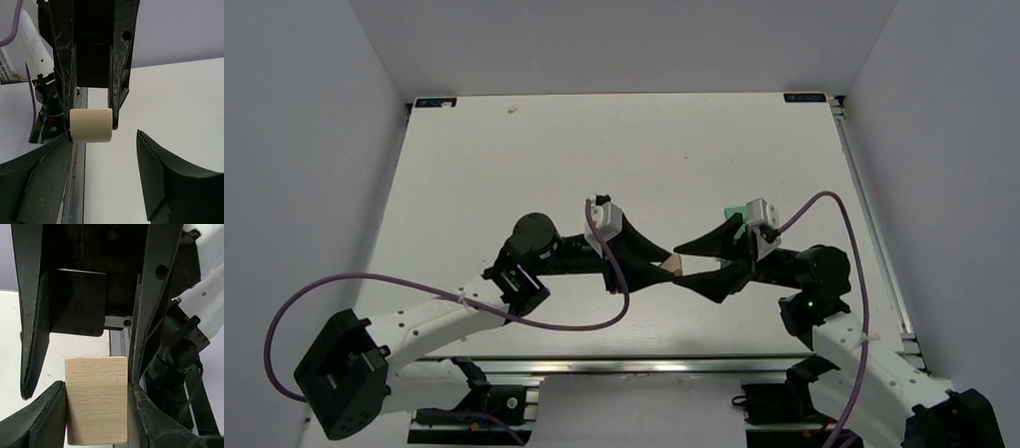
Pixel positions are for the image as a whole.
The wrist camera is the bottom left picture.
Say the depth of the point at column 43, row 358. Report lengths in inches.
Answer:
About 7.3 inches.
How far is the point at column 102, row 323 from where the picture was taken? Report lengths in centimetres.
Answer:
About 21.8 centimetres.
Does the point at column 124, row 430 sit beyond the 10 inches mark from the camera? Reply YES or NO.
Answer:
NO
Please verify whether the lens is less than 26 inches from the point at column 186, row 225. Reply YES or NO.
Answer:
YES
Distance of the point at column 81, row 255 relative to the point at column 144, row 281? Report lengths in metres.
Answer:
Close to 0.050 metres.
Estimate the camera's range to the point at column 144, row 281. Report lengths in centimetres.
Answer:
It's roughly 17.3 centimetres from the lens.
